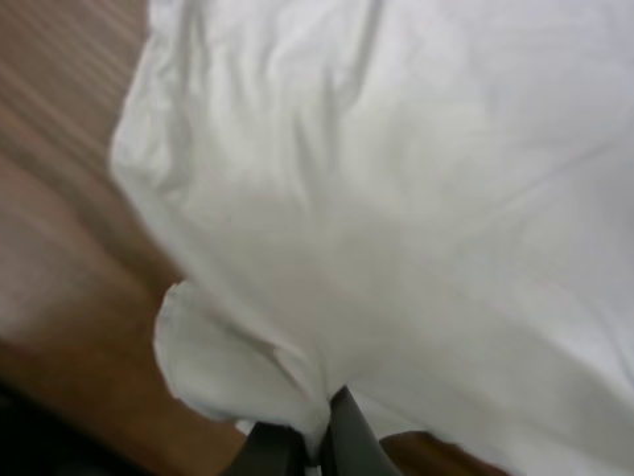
In camera coordinates, the spot at <102, 325> has a depth of 255 mm.
Measured point to point, the spot at <46, 53> and the spot at <53, 156> are 62 mm apart.
The z-distance from the camera to the spot at <37, 328> is 250 mm.
Seen from the camera, the spot at <46, 53> lies at a depth of 254 mm.
The estimated depth of the spot at <526, 393> from the camera is 276 mm.
The spot at <53, 156> appears at a camera distance of 253 mm.
Between the spot at <111, 41> and the spot at <526, 393>, the distance is 341 mm.
The range from the camera to the spot at <36, 89> is 253 mm.
